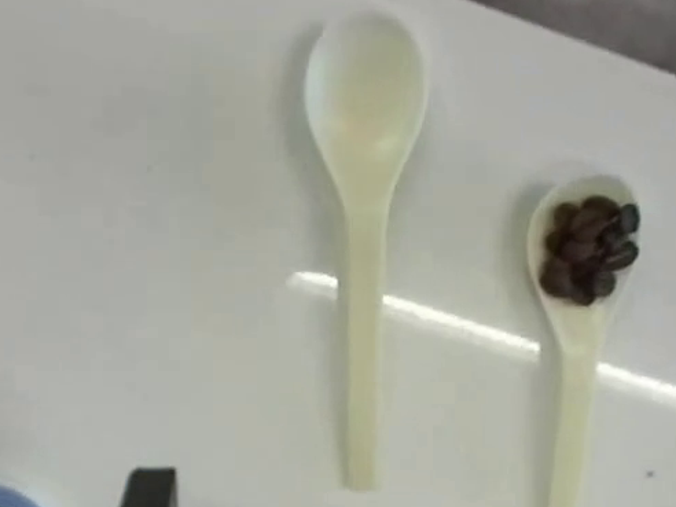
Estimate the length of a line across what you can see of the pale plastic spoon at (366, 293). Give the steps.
True size ≈ 14.7 cm
Opposite edges: (366, 14), (366, 488)
Size in the image = 488 - 14 = 474 px
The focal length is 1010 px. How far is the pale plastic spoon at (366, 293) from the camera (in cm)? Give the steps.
Depth = focal length × true size / size in the image = 1010 × 14.7 / 474 = 31.3 cm
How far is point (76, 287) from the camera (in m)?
0.31
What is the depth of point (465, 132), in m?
0.31
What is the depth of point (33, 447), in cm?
32.2
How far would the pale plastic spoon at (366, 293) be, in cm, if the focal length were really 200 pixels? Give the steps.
Depth = focal length × true size / size in the image = 200 × 14.7 / 474 = 6.2 cm
